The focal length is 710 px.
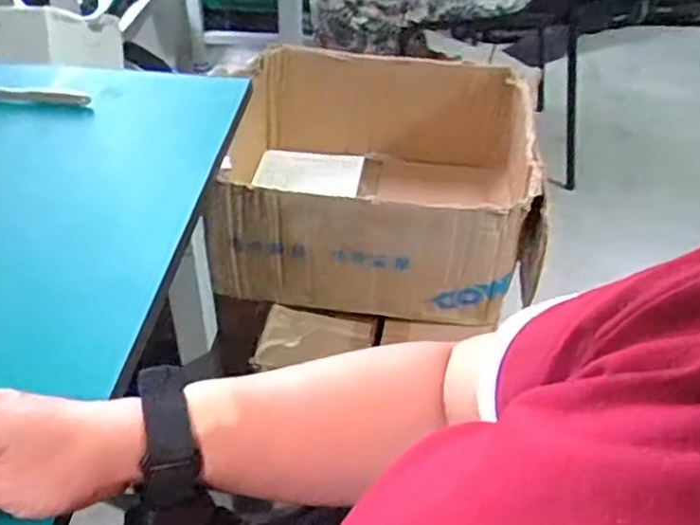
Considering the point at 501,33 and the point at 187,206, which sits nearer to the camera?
the point at 187,206

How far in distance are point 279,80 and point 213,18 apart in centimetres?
150.5

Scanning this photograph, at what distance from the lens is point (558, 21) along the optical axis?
2137 mm

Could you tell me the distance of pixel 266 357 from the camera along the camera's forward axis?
74.5 centimetres

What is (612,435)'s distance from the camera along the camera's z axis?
21.1cm

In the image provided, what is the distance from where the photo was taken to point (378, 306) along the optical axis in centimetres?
79.1

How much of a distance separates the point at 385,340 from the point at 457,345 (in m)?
0.426

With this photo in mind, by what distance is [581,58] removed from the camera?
231.5cm

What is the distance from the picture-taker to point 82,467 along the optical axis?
1.071 feet

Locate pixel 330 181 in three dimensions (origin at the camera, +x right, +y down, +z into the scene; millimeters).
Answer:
(-27, -110, 967)

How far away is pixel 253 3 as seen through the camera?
7.508ft

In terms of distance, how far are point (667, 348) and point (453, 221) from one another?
47.7cm

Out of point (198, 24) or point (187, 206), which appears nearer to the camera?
point (187, 206)

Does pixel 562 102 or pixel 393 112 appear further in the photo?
pixel 562 102

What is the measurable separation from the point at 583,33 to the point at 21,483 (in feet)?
7.845

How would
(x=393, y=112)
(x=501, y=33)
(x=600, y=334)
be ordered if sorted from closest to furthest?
1. (x=600, y=334)
2. (x=393, y=112)
3. (x=501, y=33)

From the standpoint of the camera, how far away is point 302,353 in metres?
0.765

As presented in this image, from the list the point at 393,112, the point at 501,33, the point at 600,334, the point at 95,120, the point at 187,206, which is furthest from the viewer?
the point at 501,33

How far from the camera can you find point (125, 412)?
342 millimetres

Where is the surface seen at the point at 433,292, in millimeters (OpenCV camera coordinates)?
(88, 32, 759)

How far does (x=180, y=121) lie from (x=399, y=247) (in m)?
0.248

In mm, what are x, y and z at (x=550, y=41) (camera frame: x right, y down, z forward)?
(613, -677, 2206)

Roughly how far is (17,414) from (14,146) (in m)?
0.423
